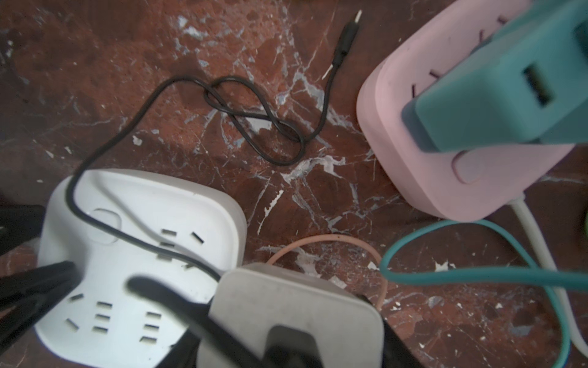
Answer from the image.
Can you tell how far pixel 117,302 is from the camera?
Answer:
about 10.7 centimetres
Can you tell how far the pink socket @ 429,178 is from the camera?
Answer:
about 10.9 centimetres
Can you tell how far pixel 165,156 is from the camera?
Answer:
about 13.2 centimetres
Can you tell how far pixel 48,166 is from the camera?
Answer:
about 12.9 centimetres
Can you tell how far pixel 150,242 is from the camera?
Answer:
about 10.5 centimetres
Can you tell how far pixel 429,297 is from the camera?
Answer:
about 14.6 centimetres
